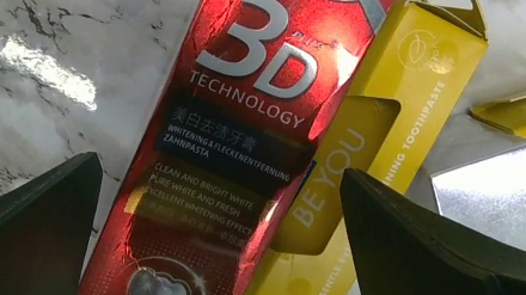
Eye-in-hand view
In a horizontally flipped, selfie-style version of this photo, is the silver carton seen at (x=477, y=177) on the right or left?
Left.
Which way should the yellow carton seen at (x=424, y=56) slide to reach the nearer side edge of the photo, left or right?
Right.
